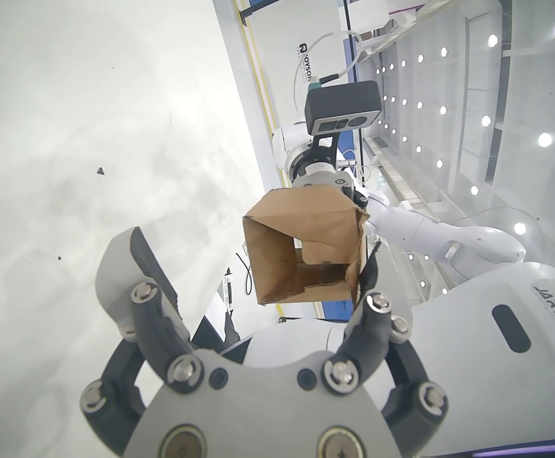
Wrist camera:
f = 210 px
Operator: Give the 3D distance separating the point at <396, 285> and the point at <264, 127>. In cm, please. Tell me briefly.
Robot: Close to 312.2 centimetres.
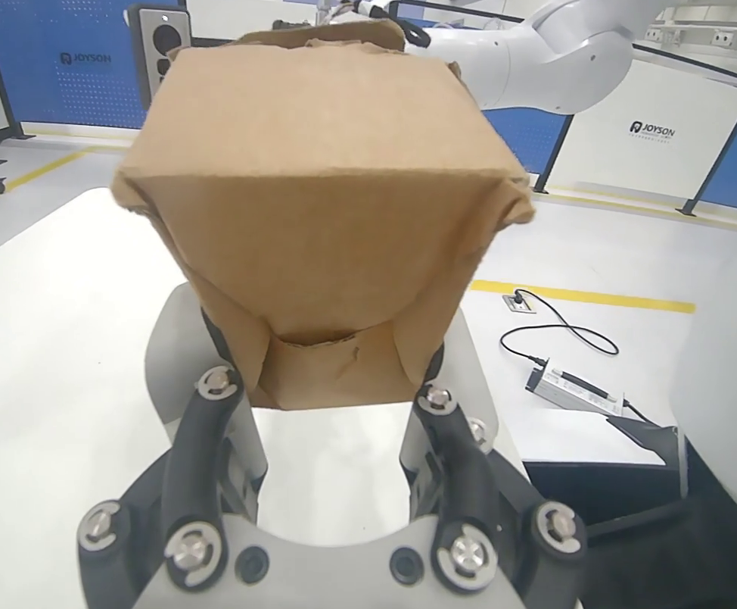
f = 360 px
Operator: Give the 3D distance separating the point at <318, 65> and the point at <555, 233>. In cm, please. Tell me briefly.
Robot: Close to 272.6 centimetres.
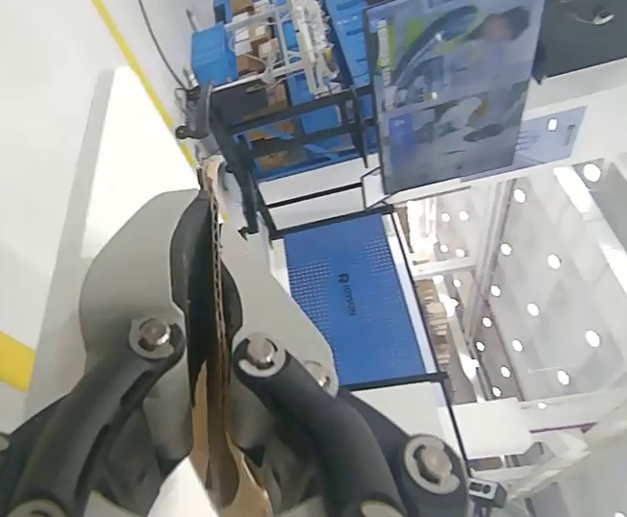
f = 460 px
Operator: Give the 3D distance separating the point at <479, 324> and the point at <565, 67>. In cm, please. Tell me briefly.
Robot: Close to 433.5 centimetres.
